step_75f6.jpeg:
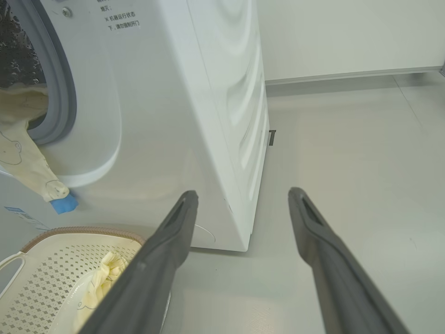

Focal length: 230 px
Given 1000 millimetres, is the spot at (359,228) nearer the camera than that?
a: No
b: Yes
b
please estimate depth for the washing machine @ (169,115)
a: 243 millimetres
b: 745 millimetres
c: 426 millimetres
a
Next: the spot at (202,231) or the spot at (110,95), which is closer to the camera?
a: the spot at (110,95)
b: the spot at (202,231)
a
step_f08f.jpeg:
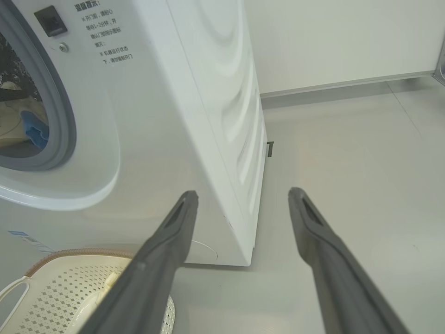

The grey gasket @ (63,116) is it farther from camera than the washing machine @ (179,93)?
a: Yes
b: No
a
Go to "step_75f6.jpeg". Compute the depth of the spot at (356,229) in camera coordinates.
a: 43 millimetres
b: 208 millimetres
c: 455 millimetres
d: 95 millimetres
c
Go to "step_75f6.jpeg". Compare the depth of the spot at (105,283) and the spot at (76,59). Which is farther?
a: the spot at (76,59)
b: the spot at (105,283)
b
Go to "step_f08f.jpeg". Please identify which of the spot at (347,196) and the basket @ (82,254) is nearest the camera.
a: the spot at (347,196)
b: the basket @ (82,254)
b
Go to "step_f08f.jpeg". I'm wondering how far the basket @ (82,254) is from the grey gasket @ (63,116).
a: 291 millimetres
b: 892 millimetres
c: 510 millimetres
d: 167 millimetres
a
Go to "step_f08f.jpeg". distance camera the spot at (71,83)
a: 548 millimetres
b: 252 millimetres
b
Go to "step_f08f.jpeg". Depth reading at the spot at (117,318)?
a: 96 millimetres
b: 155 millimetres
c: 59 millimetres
c
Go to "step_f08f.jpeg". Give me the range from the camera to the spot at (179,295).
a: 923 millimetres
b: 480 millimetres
b
